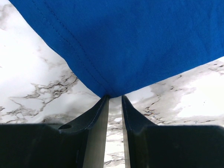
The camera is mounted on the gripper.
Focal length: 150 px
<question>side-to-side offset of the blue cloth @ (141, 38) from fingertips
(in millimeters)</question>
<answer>23 mm right</answer>
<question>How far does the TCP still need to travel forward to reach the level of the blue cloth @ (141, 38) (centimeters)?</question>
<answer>approximately 1.6 cm</answer>
